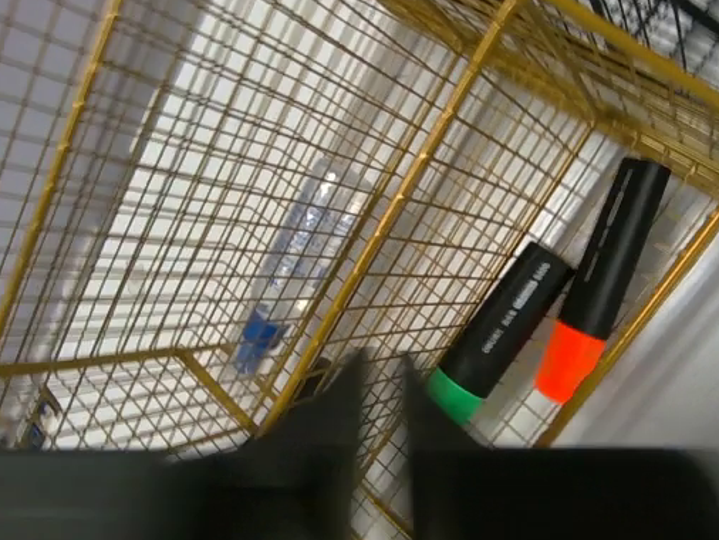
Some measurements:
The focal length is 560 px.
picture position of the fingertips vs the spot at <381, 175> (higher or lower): Lower.
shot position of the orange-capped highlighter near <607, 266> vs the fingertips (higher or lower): Higher.
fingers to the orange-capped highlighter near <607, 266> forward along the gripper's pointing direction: 7.5 centimetres.
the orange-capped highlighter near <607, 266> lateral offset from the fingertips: Right 8.9 centimetres.
